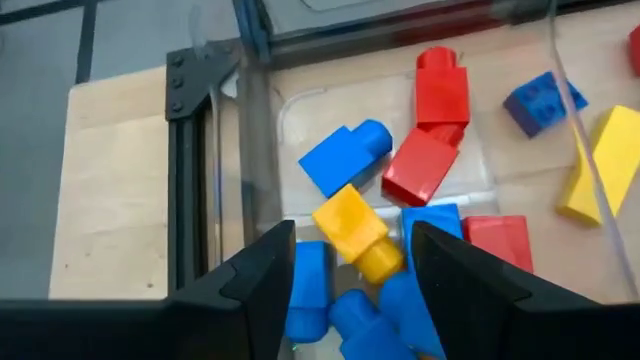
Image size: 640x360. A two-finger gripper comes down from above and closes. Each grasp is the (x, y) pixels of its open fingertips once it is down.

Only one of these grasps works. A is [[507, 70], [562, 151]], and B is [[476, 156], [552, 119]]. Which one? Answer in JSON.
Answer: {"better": "A", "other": "finger_hits_object"}

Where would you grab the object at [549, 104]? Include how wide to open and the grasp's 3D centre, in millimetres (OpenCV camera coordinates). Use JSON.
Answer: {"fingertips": [[511, 69], [570, 147]], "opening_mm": 66, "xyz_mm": [148, -52, 218]}

